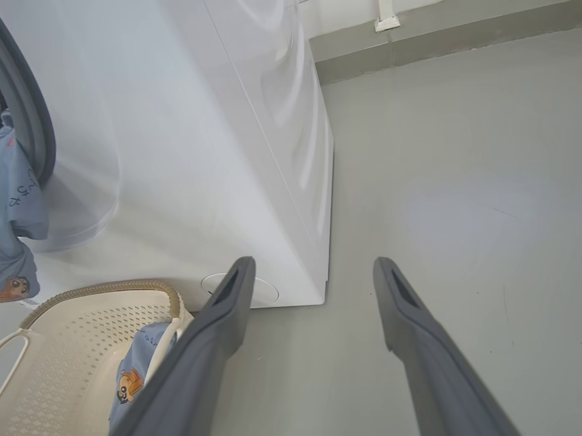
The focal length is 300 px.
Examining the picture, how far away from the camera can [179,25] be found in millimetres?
171

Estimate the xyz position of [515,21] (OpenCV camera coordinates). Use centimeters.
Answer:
(55.0, -48.3, 67.8)

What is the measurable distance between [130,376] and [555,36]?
1.101 m

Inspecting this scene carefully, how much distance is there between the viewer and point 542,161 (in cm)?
45.9

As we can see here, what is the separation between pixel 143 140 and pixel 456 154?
52.1 cm

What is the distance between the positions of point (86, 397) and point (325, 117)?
640mm

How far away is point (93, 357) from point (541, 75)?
3.315 feet

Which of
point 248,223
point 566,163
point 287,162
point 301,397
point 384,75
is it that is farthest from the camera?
point 384,75

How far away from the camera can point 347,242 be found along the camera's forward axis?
498 mm

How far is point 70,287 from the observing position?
45.3 centimetres

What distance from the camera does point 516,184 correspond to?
0.451m

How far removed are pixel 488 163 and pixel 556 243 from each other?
0.177 meters

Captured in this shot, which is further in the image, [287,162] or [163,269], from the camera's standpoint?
[163,269]

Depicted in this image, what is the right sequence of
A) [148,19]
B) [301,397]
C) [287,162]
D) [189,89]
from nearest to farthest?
[148,19]
[189,89]
[287,162]
[301,397]

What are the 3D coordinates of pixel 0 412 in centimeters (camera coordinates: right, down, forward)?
(-37.1, 24.9, 37.0)

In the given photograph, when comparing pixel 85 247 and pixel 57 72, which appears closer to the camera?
pixel 57 72

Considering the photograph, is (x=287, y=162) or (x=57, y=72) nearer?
(x=57, y=72)

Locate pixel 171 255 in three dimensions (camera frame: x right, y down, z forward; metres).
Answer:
(-0.137, 0.043, 0.351)

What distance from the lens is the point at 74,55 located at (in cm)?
19.4

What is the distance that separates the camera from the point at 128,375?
0.395m

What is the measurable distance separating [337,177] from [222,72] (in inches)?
16.61

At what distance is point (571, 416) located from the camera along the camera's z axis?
266 millimetres

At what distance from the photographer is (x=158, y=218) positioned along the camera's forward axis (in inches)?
11.78
